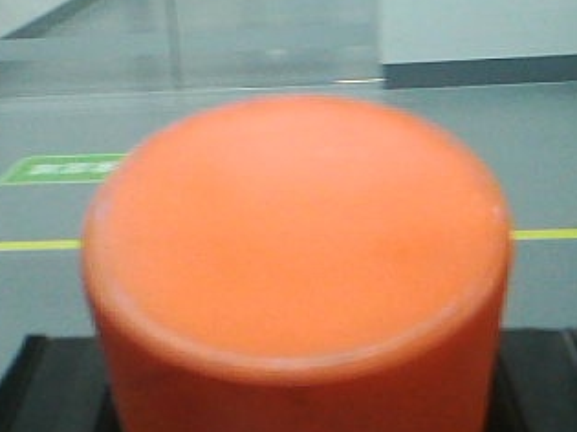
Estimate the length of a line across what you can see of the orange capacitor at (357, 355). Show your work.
Physical size: about 3.8 cm
Opposite edges: (105, 355), (497, 355)
Apparent size = 497 - 105 = 392 px
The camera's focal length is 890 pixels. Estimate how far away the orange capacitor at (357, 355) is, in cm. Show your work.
Distance from the camera = focal length * physical size / apparent size = 890 * 3.8 / 392 = 8.6 cm
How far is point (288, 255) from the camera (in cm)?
8.5
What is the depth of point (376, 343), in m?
0.077
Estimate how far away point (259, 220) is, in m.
0.088
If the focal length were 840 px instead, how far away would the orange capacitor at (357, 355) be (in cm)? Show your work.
Distance from the camera = focal length * physical size / apparent size = 840 * 3.8 / 392 = 8.1 cm
